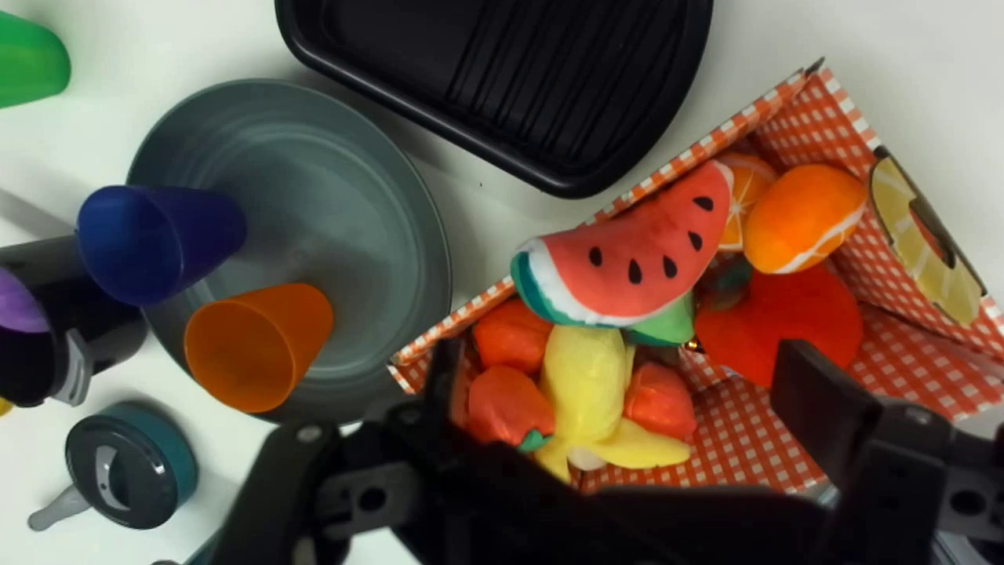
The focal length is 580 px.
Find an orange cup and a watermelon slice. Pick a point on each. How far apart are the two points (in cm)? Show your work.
Orange cup: at (263, 346), depth ≈ 41.6 cm
Watermelon slice: at (627, 255), depth ≈ 24.6 cm
Gap in the image plane ≈ 23.4 cm
Depth gap = 41.6 - 24.6 = 17.0 cm
Distance = sqrt(gap in the image plane^2 + depth gap^2) = sqrt(23.4^2 + 17.0^2) = 28.9 cm
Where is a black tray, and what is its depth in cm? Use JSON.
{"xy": [502, 87], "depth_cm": 36.9}
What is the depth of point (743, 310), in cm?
30.4
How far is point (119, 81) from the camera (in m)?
0.426
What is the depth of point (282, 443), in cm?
10.5
